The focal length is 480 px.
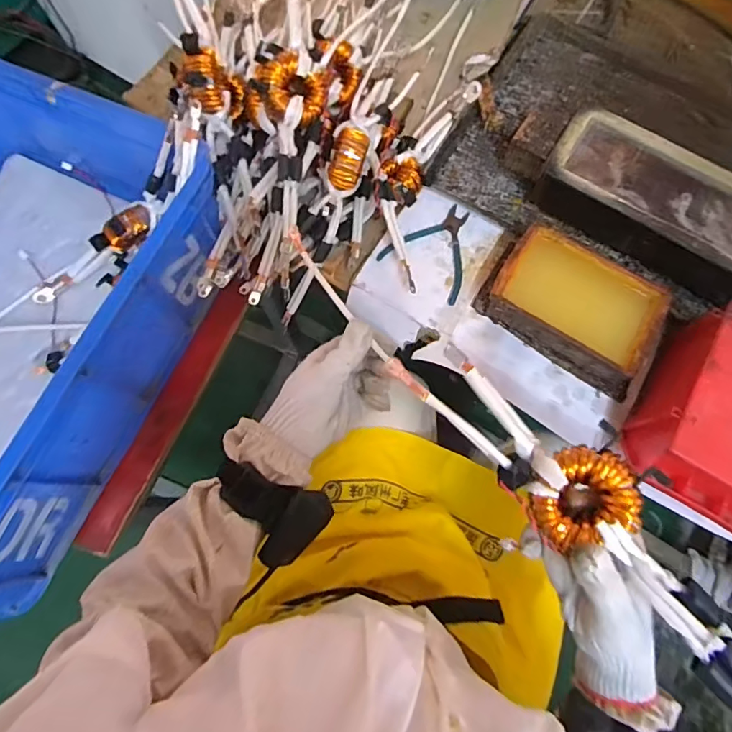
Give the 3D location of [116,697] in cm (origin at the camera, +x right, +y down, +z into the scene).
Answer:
(-10.7, 14.4, 21.9)

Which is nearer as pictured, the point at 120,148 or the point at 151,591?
the point at 151,591

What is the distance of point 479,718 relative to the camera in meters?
0.269

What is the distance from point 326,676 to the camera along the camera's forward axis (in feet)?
0.840

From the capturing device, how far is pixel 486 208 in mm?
686

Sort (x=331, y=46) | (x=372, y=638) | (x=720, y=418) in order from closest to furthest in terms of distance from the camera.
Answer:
1. (x=372, y=638)
2. (x=720, y=418)
3. (x=331, y=46)

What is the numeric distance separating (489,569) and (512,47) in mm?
801

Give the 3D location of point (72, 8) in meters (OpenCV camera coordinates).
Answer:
(-0.791, -0.973, 1.329)

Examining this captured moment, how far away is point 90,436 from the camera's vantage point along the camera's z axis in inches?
24.19

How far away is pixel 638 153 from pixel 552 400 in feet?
1.165

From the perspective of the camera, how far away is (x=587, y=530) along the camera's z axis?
329 mm

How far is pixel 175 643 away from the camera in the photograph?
359mm

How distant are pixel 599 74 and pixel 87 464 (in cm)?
96.9

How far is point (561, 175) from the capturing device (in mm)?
604

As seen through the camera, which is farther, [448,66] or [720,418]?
[448,66]

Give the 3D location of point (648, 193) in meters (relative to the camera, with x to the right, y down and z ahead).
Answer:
(0.374, -0.229, 0.597)

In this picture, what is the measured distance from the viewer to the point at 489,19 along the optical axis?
74.3 centimetres

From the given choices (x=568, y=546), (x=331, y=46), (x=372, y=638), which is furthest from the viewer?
(x=331, y=46)

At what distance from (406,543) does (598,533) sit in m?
0.253

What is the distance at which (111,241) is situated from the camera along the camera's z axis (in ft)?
2.242

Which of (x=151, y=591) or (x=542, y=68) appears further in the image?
(x=542, y=68)

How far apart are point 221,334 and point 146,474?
0.713ft

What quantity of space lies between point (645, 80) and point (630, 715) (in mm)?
894
